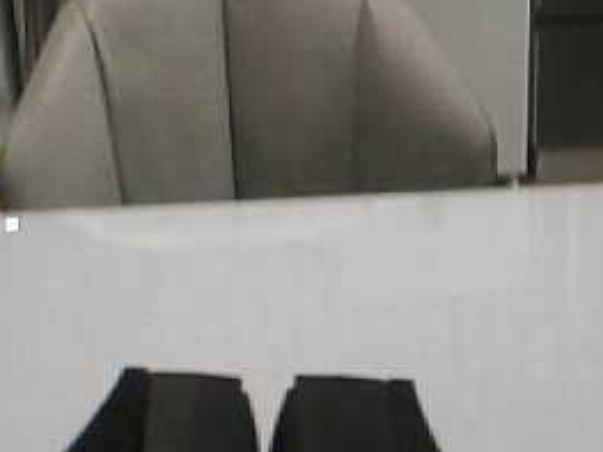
depth of the spot at (308, 37): 115.9 cm
measured distance the spot at (239, 177) to the spot at (338, 347): 55.8 cm
depth at the spot at (429, 352): 63.9 cm
the spot at (296, 292) / the spot at (308, 37) distance: 49.0 cm
